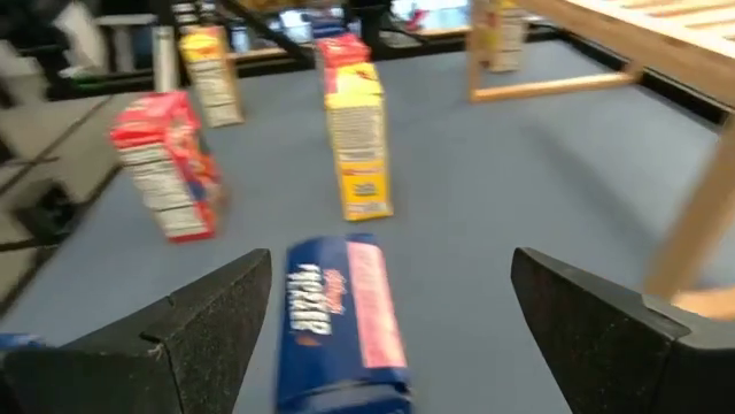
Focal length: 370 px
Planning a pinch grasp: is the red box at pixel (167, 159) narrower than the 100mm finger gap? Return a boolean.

True

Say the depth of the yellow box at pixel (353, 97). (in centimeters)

28.4cm or so.

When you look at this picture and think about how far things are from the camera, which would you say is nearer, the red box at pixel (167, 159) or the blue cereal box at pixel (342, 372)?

That would be the blue cereal box.

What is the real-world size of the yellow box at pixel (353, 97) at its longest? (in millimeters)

139mm.

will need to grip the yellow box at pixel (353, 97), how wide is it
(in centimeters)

It's about 4.4cm across.

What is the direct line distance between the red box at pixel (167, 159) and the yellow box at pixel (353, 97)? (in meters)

Estimated: 0.165m.

